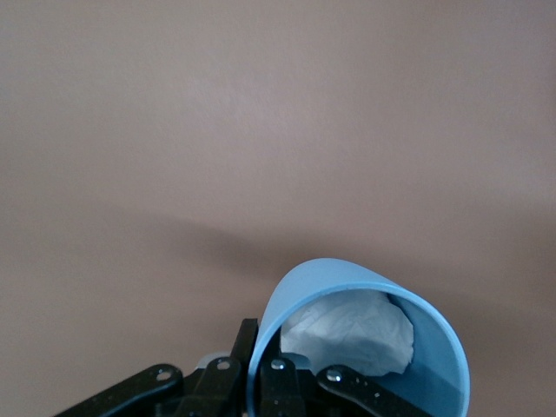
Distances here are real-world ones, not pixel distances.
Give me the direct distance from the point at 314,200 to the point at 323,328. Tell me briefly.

Around 139 mm, point to point.

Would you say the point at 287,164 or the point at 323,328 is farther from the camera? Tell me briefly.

The point at 287,164 is the farther one.

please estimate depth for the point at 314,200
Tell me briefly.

Around 289 mm.

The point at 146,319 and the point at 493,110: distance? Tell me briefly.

Straight line: 350 mm.

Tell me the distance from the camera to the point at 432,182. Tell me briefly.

About 286 mm.

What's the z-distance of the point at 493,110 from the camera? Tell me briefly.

Estimated at 277 mm.

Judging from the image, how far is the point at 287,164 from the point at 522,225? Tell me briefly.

Around 209 mm.

